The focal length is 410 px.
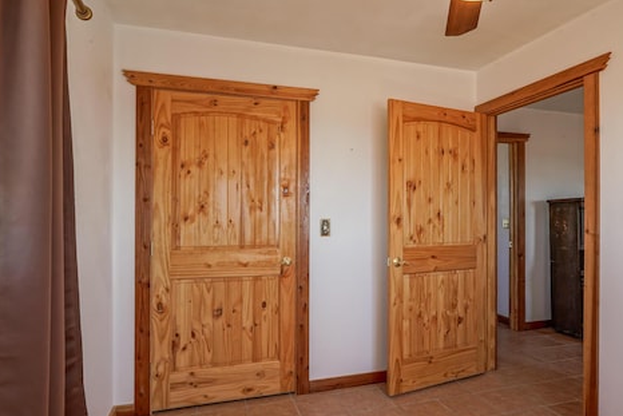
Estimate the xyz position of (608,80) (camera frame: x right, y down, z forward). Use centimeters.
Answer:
(161, -69, 206)

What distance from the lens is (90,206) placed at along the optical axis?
208 centimetres

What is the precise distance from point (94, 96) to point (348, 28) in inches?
58.1

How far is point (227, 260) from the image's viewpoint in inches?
107

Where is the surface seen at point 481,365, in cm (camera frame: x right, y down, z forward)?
(128, 118, 300)

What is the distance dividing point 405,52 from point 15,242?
8.46ft

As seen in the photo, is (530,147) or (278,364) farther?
(530,147)

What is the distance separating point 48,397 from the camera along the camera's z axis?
3.74 ft

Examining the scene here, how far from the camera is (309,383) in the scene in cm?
284

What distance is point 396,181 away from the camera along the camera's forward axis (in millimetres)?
2699

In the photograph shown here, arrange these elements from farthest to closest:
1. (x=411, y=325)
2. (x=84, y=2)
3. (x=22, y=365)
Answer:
(x=411, y=325) → (x=84, y=2) → (x=22, y=365)

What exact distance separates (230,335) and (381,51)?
219cm

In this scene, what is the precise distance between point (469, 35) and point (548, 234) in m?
2.60

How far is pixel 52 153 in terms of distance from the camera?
3.89 ft

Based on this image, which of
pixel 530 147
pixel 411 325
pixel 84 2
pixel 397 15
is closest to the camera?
pixel 84 2

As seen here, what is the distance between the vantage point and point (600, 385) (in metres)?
2.13

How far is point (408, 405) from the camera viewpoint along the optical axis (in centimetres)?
259

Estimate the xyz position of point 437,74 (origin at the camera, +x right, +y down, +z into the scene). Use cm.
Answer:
(100, -105, 313)

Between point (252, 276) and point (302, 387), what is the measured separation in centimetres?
83

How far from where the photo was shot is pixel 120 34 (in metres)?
2.62

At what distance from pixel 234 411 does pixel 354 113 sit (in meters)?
2.11

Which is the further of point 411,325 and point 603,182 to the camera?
point 411,325

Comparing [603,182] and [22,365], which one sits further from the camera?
[603,182]
